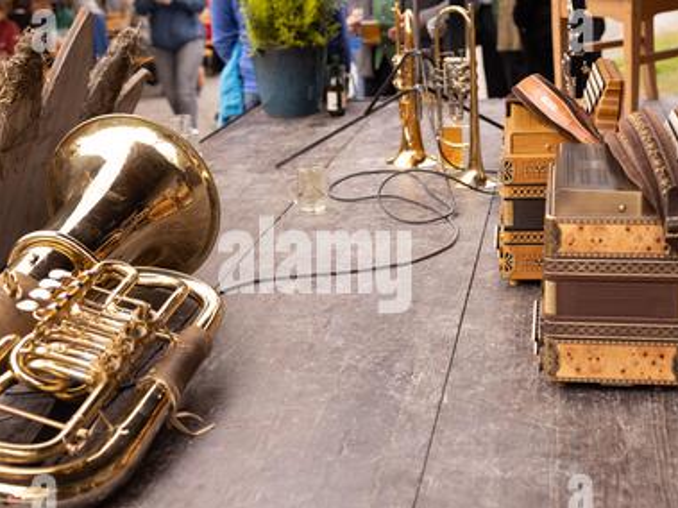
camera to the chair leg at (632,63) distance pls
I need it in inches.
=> Maybe 192.9in.
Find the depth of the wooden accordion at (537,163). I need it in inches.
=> Close to 116.5in.
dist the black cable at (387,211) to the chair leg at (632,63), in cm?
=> Around 165.2cm, point to point.
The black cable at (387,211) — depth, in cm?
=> It's 353.0cm away.
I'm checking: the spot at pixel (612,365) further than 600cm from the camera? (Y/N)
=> N.
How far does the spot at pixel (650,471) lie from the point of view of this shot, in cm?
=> Close to 243.2cm.
